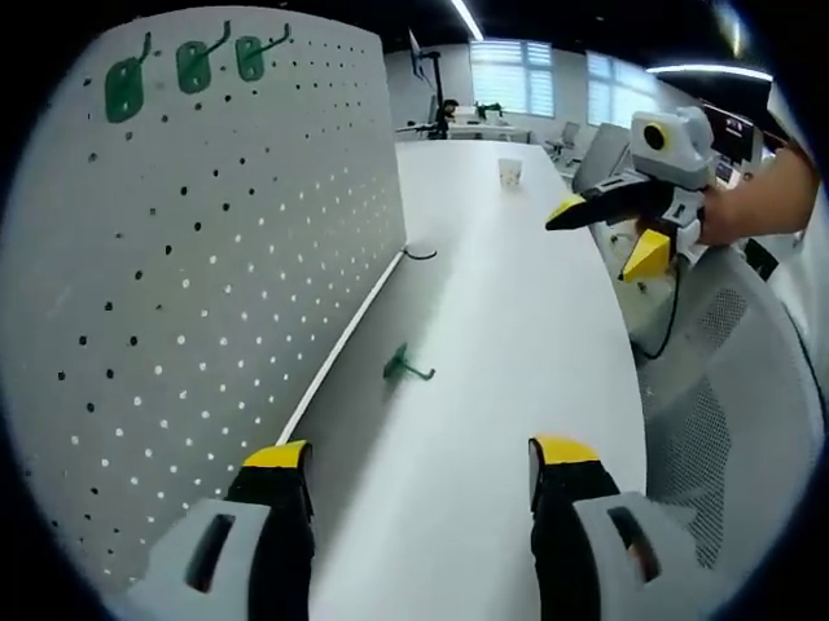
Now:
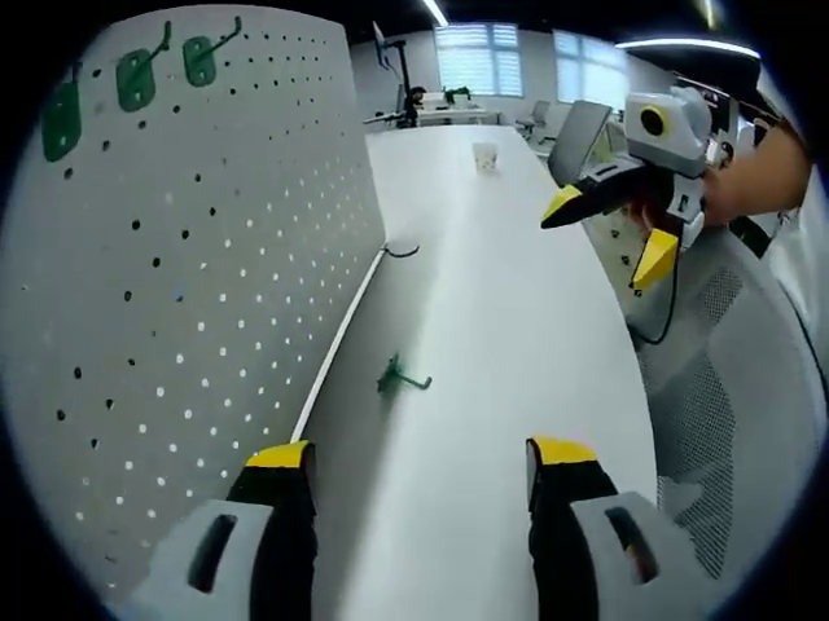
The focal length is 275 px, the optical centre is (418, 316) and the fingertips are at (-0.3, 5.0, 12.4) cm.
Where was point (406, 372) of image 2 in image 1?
[412, 362]
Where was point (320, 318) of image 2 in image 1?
[325, 320]
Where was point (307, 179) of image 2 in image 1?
[338, 175]
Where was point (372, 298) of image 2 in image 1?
[386, 295]
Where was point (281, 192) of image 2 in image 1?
[313, 184]
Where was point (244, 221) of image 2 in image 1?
[277, 206]
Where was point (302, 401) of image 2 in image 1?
[298, 398]
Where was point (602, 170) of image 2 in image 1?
[609, 182]
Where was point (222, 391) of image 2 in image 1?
[218, 377]
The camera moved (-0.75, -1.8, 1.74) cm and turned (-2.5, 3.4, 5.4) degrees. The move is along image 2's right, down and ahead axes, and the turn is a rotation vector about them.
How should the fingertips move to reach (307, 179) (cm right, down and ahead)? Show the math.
Match in image 1: (338, 175)
Lens distortion: too large to triangulate
Depth ≈ 22.0 cm
Right of the camera ≈ -10.4 cm
Down from the camera ≈ -12.9 cm
Offset = (right, down, depth) - fingertips = (-10.4, -12.9, 22.0) - (-0.3, 5.0, 12.4) = (-10.1, -17.9, 9.6) cm
Between the fingers? no
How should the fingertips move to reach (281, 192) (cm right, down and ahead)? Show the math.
Match in image 1: (313, 184)
Lens distortion: too large to triangulate
Depth ≈ 19.0 cm
Right of the camera ≈ -11.3 cm
Down from the camera ≈ -10.3 cm
Offset = (right, down, depth) - fingertips = (-11.3, -10.3, 19.0) - (-0.3, 5.0, 12.4) = (-11.0, -15.3, 6.6) cm
Between the fingers? no
